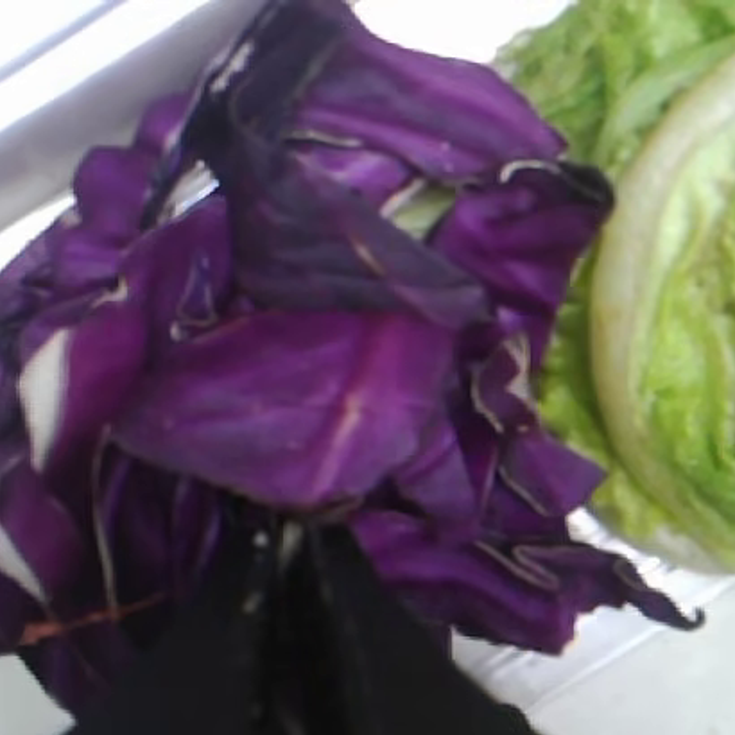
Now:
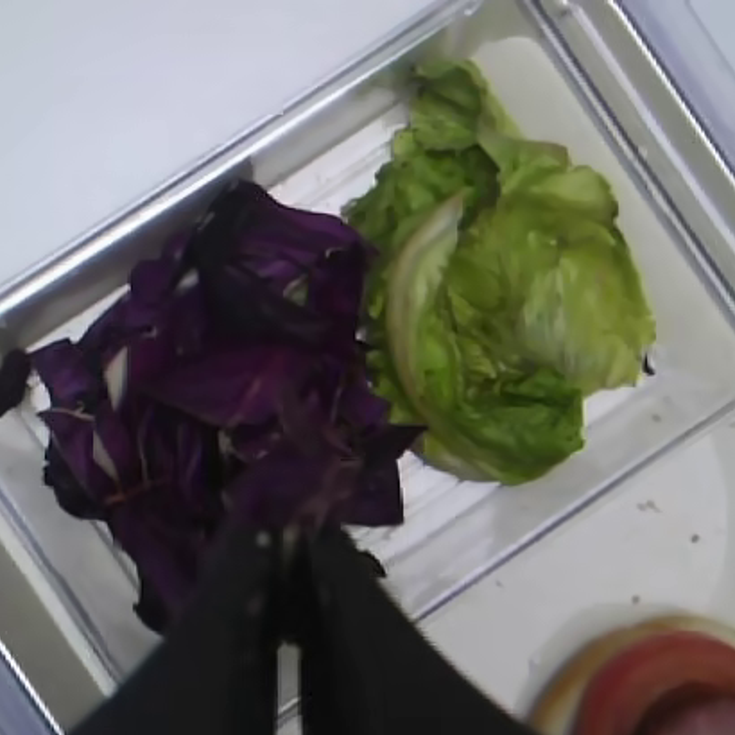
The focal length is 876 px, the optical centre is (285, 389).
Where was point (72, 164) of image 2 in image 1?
out of view
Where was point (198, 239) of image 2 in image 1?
[213, 104]
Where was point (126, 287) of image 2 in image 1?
[69, 198]
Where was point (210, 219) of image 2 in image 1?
[242, 61]
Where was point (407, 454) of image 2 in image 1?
[579, 516]
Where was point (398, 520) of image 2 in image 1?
[563, 640]
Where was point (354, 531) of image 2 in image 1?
[474, 644]
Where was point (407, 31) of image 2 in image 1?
out of view
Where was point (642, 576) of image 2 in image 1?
out of view
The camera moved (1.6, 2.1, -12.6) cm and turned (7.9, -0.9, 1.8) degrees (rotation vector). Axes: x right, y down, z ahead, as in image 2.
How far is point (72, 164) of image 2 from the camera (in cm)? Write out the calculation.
In image 1: out of view, so can't triangulate
Depth ≈ 27.5 cm
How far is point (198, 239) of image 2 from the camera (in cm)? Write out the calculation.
In image 1: (213, 104)
Lens distortion: small
With the camera's turn undone = (213, 104) rotated by (-7.9, 0.9, -1.8) degrees = (222, 235)
Shift in x = 222 − 198 = 24 px
Pixels from centre = 222 − 285 = -63 px
Depth = (focal length × move right − pixels from centre × move ahead) ÷ shift = (876 × 1.6 − (-63) × (-12.6)) ÷ 24 = (1401.6 − 793.8) ÷ 24 = 607.8 ÷ 24 = 25.3 cm
